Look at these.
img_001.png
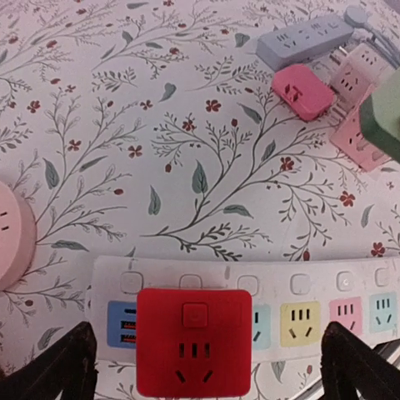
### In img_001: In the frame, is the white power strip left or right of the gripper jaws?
right

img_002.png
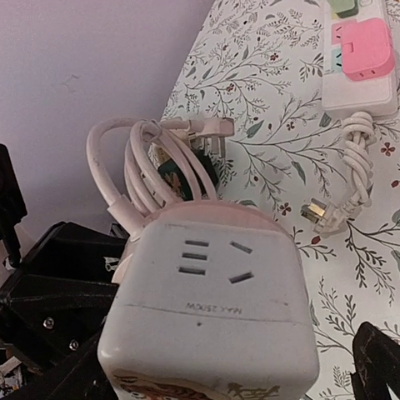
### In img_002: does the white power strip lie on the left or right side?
right

